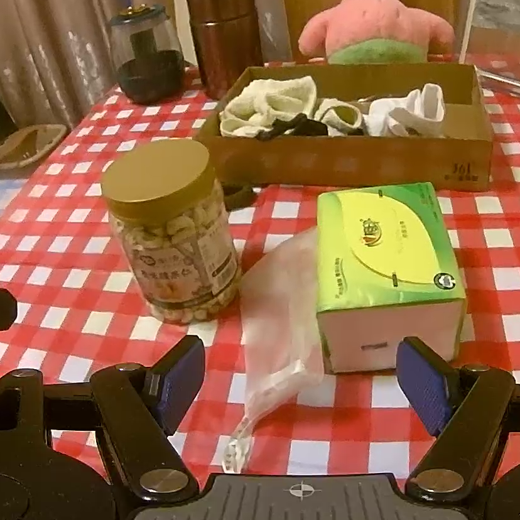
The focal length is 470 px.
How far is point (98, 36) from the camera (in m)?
1.74
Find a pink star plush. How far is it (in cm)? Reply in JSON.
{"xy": [375, 11], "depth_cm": 63.8}
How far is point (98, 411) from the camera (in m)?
0.08
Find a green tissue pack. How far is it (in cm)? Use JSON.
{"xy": [387, 244], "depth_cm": 32.8}
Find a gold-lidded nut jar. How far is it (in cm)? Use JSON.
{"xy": [171, 231], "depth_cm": 35.0}
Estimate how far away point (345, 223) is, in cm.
35.3
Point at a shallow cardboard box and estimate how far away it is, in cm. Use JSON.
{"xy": [353, 166], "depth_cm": 50.7}
